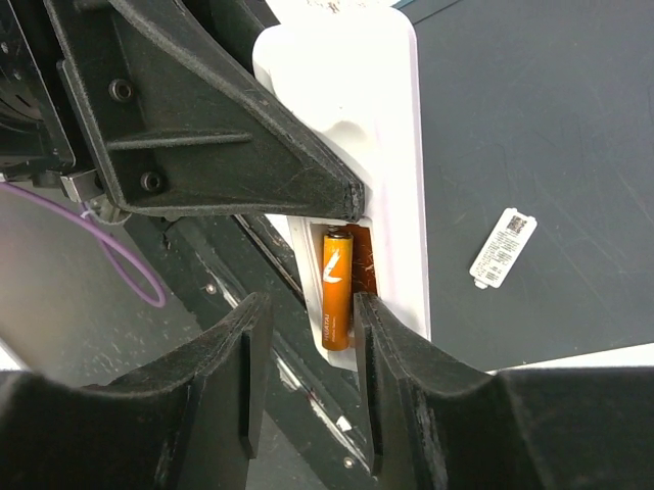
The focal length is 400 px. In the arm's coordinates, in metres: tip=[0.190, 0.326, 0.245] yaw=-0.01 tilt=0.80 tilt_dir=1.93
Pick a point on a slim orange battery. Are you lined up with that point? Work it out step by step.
Slim orange battery: pixel (337, 255)
Going straight down, the gripper lands at: (313, 299)
Offset right in the picture: about 0.012 m
Offset up in the picture: about 0.018 m
Picture right, in the arm's axes = (cos(yaw), sin(yaw)) = (cos(-0.01), sin(-0.01)) = (1.000, -0.010)
Picture up, in the arm's axes = (-sin(yaw), cos(yaw)) = (0.010, 1.000)
Move = offset right * picture right + offset up * picture up = 0.012 * (1.000, -0.010) + 0.018 * (0.010, 1.000) = (0.012, 0.018) m
New position = tip + move = (0.190, 0.326) + (0.012, 0.018) = (0.202, 0.344) m
Length of the move = sqrt(0.012^2 + 0.018^2) = 0.022 m
Lined up (within 0.02 m)? 0.022 >= 0.02, so no
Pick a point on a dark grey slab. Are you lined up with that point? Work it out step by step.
Dark grey slab: pixel (536, 87)
Going straight down, the gripper lands at: (313, 299)
Offset right in the picture: about 0.091 m
Offset up in the picture: about 0.109 m
Picture right, in the arm's axes = (cos(yaw), sin(yaw)) = (cos(-0.01), sin(-0.01)) = (1.000, -0.010)
Picture up, in the arm's axes = (-sin(yaw), cos(yaw)) = (0.010, 1.000)
Move = offset right * picture right + offset up * picture up = 0.091 * (1.000, -0.010) + 0.109 * (0.010, 1.000) = (0.092, 0.108) m
New position = tip + move = (0.190, 0.326) + (0.092, 0.108) = (0.282, 0.434) m
Length of the move = sqrt(0.092^2 + 0.108^2) = 0.142 m
Lined up (within 0.02 m)? 0.142 >= 0.02, so no
